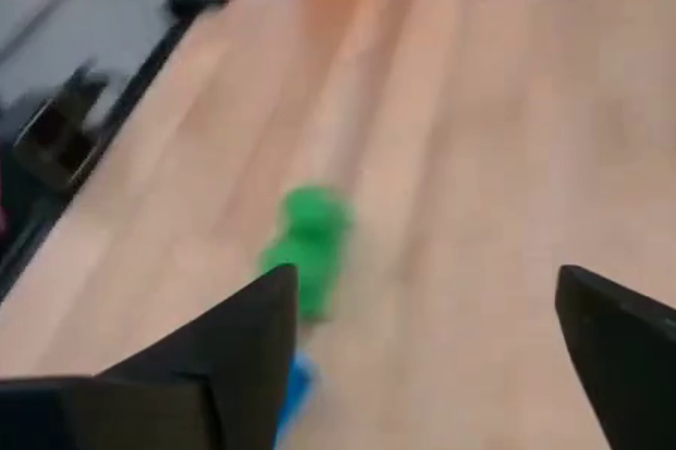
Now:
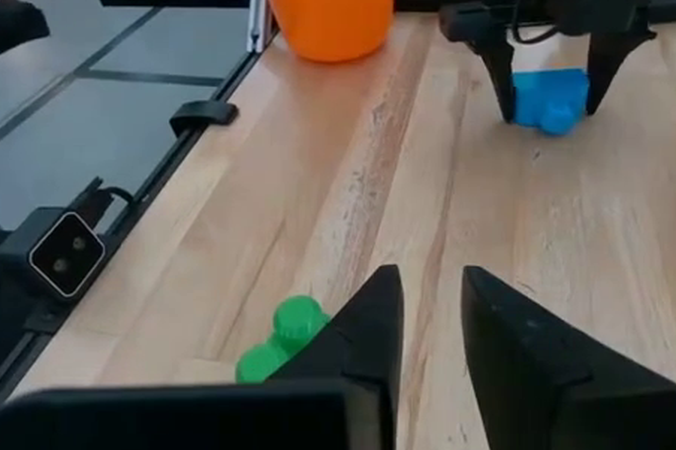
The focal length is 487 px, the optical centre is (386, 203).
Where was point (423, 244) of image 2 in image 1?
[426, 123]
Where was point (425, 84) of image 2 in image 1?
out of view
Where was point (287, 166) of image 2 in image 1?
[286, 47]
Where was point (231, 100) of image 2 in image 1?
out of view
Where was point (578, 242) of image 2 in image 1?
[593, 120]
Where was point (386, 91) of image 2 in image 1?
out of view
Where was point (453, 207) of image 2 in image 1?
[460, 85]
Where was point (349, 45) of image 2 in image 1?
out of view
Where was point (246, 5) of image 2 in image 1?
out of view
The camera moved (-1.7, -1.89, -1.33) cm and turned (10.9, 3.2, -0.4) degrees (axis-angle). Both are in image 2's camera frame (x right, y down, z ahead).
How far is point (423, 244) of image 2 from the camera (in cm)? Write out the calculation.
Same point in image 1: (426, 123)
Lens distortion: small
Corrected for the turn = (426, 123) rotated by (-10.9, -3.2, 0.4) degrees = (399, 217)
Shift in y = 217 - 244 = -27 px
Pixels from centre = 217 - 203 = 14 px
Depth = (focal length × move down - pixels from centre × move ahead) / shift = (487 × (-1.89) - 14 × (-1.33)) / (-27) = (-920.43 - (-18.62)) / (-27) = -901.81 / (-27) = 33.4 cm
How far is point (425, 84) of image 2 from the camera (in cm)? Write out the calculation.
Same point in image 1: out of view, so can't triangulate
Estimated depth ≈ 46.8 cm
